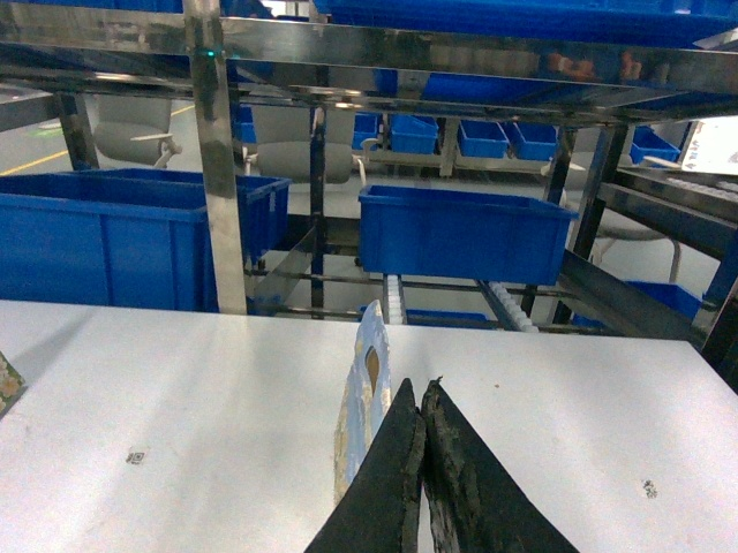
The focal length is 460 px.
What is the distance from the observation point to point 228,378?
1.700 ft

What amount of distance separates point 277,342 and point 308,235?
550 mm

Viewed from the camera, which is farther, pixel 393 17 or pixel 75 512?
pixel 393 17

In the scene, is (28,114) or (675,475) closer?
(675,475)

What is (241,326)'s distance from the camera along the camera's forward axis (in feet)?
1.970

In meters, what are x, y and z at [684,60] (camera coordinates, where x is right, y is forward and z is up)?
(0.298, 0.456, 0.225)

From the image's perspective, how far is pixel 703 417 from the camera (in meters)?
0.514

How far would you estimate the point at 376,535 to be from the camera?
0.198 feet

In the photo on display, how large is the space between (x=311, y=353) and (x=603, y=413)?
338 millimetres

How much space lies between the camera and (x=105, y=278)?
0.669 m

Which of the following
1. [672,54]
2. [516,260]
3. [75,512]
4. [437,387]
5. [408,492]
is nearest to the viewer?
[408,492]

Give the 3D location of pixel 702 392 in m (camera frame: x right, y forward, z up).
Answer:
(0.383, 0.554, -0.124)

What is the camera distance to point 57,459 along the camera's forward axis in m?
0.410

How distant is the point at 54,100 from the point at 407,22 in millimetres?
1147

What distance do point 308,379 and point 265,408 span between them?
6.1 centimetres

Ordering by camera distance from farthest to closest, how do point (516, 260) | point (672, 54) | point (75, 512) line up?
point (516, 260) > point (672, 54) > point (75, 512)

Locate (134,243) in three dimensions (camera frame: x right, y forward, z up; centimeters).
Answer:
(-34.5, 64.7, 6.3)

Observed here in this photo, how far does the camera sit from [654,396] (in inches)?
21.28

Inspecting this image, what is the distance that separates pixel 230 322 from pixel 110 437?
20.6cm

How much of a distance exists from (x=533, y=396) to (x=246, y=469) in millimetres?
315

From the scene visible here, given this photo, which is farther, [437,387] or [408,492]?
[437,387]

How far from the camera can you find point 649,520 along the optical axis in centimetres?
39.1

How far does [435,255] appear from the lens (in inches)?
38.77
